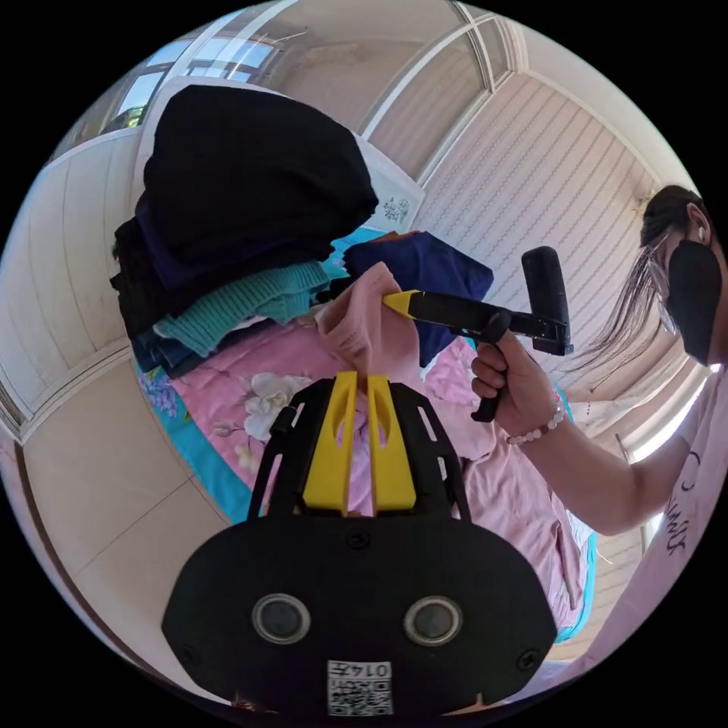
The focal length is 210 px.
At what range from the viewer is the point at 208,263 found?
18.2cm

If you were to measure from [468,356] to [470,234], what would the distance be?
1490 mm

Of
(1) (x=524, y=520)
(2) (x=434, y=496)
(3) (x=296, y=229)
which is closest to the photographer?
(2) (x=434, y=496)

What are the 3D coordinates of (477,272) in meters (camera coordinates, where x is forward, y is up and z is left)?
(0.460, 0.248, -0.275)

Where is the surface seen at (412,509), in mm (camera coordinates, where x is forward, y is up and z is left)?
(60, -45, -15)

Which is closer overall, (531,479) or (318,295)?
(318,295)

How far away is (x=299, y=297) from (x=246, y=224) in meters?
0.175

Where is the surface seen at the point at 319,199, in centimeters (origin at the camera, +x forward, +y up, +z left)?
(19.8, 20.2, 5.6)

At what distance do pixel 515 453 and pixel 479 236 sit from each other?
1.793m

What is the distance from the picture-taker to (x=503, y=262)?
1525mm

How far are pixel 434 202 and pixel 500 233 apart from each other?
0.645 meters

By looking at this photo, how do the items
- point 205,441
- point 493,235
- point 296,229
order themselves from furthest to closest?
point 493,235 > point 205,441 > point 296,229

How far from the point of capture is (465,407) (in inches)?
21.84

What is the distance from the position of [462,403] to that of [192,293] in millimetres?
633

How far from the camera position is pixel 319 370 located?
0.413 m

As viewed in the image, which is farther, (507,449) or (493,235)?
(493,235)

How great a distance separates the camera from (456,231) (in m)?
1.570

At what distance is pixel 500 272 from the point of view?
1.581 meters

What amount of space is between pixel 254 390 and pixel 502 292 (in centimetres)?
210.1

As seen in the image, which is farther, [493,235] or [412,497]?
[493,235]

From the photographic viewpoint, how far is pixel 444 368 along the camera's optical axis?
24.13 inches

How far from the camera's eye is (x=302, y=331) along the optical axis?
446 millimetres

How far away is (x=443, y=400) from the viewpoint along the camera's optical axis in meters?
0.517
